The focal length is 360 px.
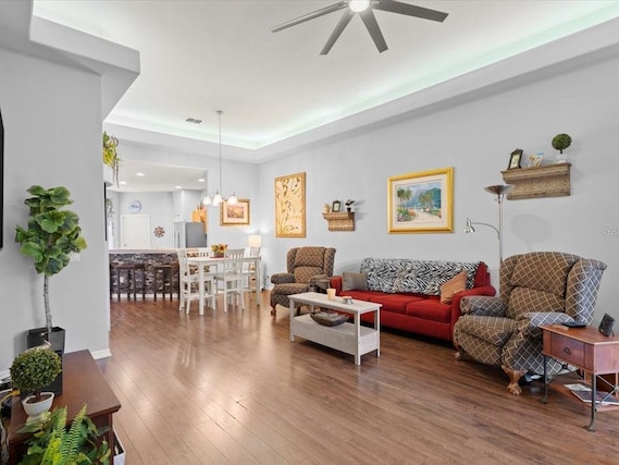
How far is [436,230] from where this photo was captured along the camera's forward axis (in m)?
4.92

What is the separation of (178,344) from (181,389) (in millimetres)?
1208

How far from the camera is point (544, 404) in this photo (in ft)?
8.57

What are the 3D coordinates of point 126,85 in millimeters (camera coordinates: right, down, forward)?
(-1992, -1599, 3881)

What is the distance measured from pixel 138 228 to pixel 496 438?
1208cm

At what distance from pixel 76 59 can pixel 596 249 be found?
534cm

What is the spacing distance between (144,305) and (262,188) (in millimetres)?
3508

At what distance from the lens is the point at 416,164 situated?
5176mm

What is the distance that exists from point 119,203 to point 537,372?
12388mm

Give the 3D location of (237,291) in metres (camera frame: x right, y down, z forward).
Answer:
(-1.18, 0.96, 5.85)

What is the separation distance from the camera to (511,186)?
152 inches

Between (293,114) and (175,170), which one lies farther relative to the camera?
(175,170)

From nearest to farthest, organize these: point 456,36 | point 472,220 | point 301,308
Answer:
point 456,36 < point 472,220 < point 301,308

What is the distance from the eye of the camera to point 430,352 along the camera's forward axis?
3.78 m

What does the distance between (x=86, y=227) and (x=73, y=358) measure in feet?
5.13

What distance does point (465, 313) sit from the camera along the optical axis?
11.3ft

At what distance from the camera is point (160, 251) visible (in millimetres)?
6759

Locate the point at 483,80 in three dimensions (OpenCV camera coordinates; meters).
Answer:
(1.99, -1.74, 4.10)

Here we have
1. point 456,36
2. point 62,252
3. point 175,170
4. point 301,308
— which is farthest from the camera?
point 175,170

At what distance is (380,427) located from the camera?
2.32m

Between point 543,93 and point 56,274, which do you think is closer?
point 56,274

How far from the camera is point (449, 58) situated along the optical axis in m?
4.24
